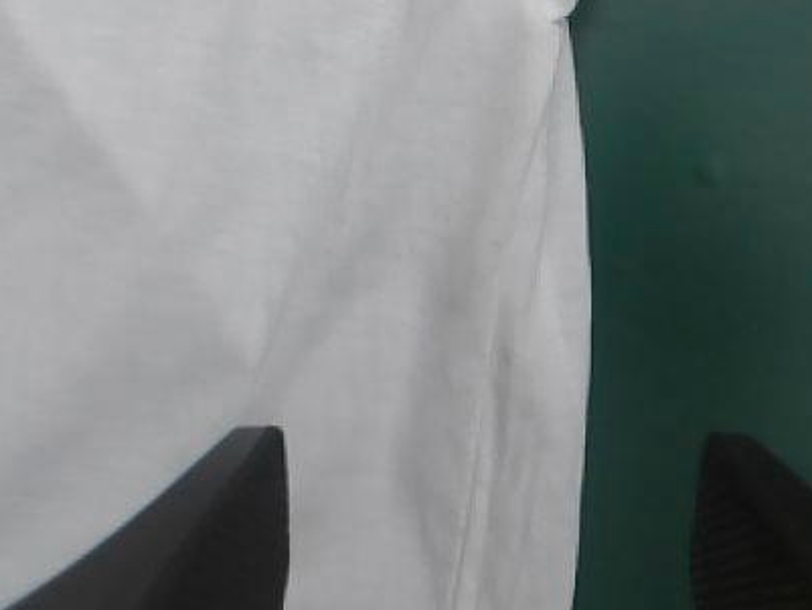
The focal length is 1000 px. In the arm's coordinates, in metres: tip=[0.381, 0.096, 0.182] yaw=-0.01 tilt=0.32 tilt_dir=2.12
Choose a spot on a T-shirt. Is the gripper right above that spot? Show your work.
T-shirt: at (209, 134)
Spot straight below the gripper: (561, 350)
Offset right in the picture ≈ -0.078 m
Offset up in the picture ≈ 0.045 m
Picture right, in the arm's axes = (cos(yaw), sin(yaw)) = (cos(-0.01), sin(-0.01)) = (1.000, -0.010)
Picture up, in the arm's axes = (-sin(yaw), cos(yaw)) = (0.010, 1.000)
Move = offset right · picture right + offset up · picture up = -0.078 · (1.000, -0.010) + 0.045 · (0.010, 1.000) = (-0.078, 0.046) m
New position = tip + move = (0.381, 0.096) + (-0.078, 0.046) = (0.303, 0.142) m
Distance to move = √((-0.078)² + 0.046²) = 0.091 m
Lined up (within 0.02 m)? 0.091 ≥ 0.02, so no
